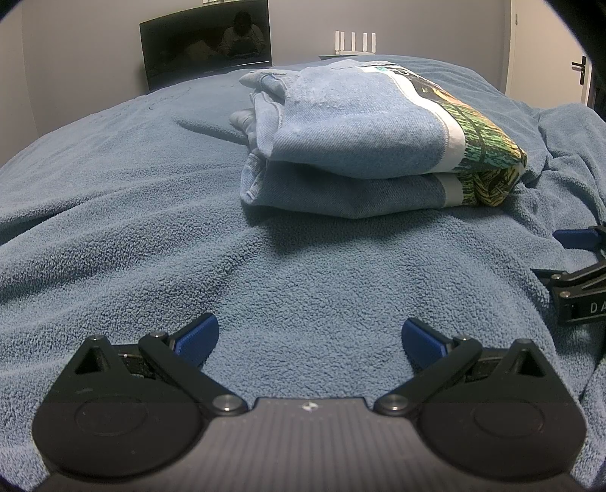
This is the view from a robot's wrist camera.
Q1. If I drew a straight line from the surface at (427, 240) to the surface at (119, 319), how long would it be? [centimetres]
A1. I get 20.3 cm.

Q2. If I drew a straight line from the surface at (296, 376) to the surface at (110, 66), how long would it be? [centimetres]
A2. I get 236.9 cm.

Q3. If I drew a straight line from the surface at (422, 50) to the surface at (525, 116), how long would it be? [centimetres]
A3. I get 183.0 cm.

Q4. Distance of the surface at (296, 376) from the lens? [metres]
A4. Roughly 0.121 m.

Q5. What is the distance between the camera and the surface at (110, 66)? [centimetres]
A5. Maybe 132.9 cm.

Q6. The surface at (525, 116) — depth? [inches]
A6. 19.0 in or so.

